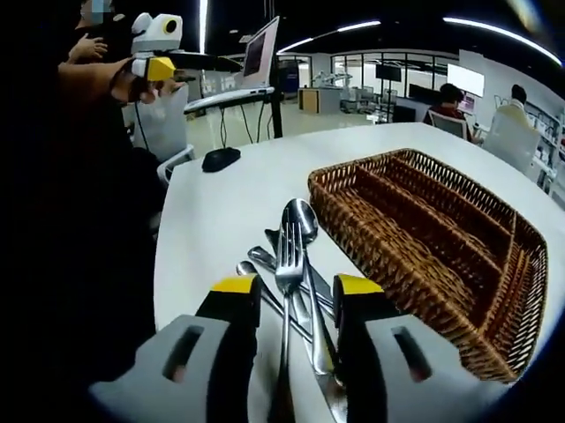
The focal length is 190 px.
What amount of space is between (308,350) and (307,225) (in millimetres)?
137

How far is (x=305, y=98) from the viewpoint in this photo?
4926mm

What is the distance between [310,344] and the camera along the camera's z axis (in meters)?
0.116

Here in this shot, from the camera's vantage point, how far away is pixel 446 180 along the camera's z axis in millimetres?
260

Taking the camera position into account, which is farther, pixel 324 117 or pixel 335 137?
pixel 324 117

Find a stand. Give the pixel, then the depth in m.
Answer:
[276, 116], 0.699 m

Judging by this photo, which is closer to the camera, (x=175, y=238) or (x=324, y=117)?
(x=175, y=238)

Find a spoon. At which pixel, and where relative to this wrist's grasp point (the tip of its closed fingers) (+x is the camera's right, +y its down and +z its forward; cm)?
(304, 221), offset (0.2, -2.6, 9.0)

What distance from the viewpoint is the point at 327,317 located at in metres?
0.135

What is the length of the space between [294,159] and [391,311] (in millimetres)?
381

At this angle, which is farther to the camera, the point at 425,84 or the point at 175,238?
the point at 425,84

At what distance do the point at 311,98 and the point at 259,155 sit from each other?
16.568 feet

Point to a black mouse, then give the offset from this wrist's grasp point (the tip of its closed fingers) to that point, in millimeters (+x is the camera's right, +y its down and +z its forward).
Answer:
(218, 159), offset (-177, -140, 263)

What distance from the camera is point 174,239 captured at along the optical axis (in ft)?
0.725

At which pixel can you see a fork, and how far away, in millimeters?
(289, 256), 189 millimeters

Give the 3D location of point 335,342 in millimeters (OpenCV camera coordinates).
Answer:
(35, 118, 114)

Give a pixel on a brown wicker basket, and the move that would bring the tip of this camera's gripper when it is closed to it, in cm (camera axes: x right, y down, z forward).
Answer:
(388,256), offset (6.6, -0.8, 0.3)

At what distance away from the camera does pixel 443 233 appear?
0.492 feet

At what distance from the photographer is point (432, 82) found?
3389 mm

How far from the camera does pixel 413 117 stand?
3.300 meters

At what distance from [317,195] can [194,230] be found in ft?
0.575

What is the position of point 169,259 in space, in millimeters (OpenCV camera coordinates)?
(-156, 80, 191)
